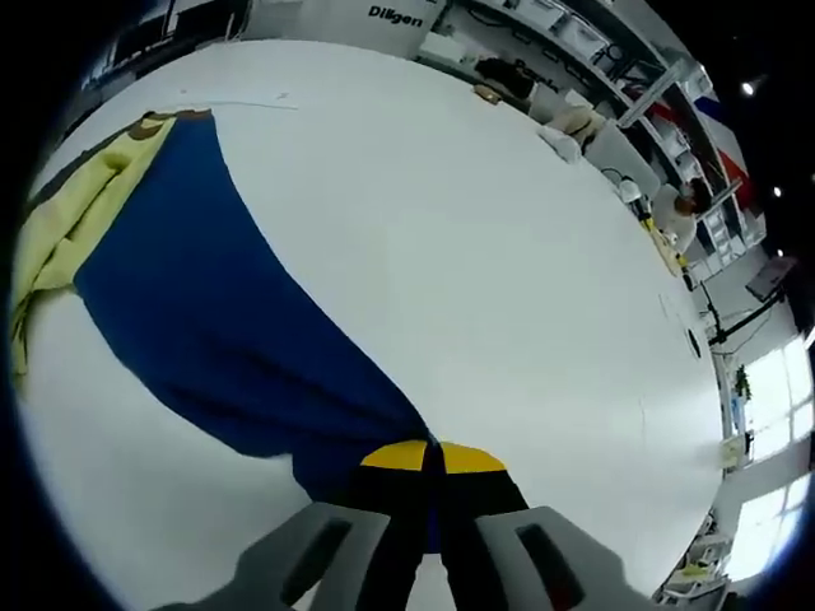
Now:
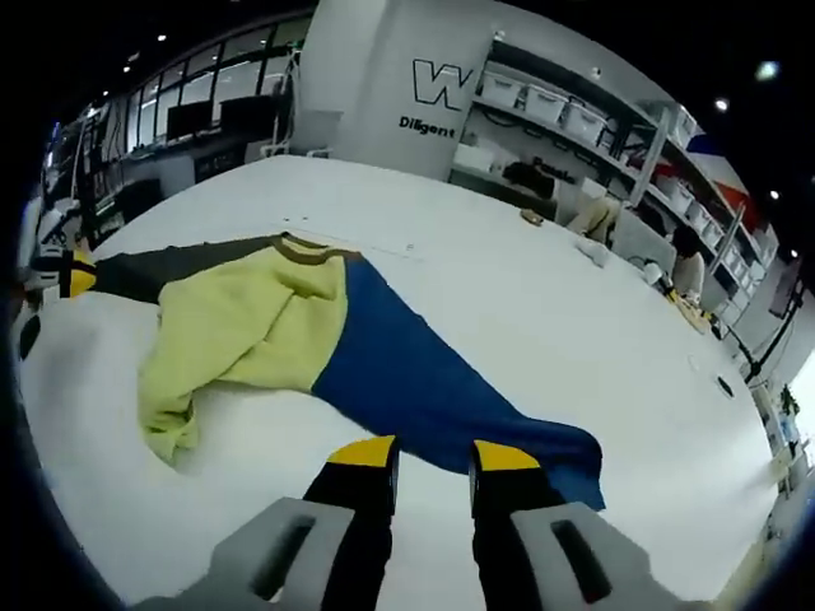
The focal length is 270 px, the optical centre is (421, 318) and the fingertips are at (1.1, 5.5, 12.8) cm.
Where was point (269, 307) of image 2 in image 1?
[85, 197]
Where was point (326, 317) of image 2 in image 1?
[117, 193]
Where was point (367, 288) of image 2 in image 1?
[187, 152]
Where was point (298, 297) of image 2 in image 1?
[116, 178]
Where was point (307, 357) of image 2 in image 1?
[85, 246]
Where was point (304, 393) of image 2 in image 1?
[74, 293]
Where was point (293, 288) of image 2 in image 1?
[116, 168]
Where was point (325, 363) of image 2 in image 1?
[91, 250]
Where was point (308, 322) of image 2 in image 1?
[104, 206]
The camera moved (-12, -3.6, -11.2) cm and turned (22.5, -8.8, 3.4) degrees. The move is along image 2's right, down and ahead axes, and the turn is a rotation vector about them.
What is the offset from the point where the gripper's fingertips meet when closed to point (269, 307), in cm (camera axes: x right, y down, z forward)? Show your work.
Match in image 1: (85, 197)
Lens distortion: too large to triangulate
Depth: about 24.7 cm
Right of the camera: about -15.8 cm
Down from the camera: about -1.1 cm
Offset = (right, down, depth) - fingertips = (-15.8, -1.1, 24.7) - (1.1, 5.5, 12.8) = (-16.9, -6.6, 11.9) cm
Between the fingers? no
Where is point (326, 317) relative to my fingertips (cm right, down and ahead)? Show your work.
Match in image 1: (117, 193)
Lens distortion: too large to triangulate
Depth: about 24.9 cm
Right of the camera: about -9.2 cm
Down from the camera: about -0.1 cm
Offset = (right, down, depth) - fingertips = (-9.2, -0.1, 24.9) - (1.1, 5.5, 12.8) = (-10.3, -5.6, 12.1) cm
Between the fingers? no
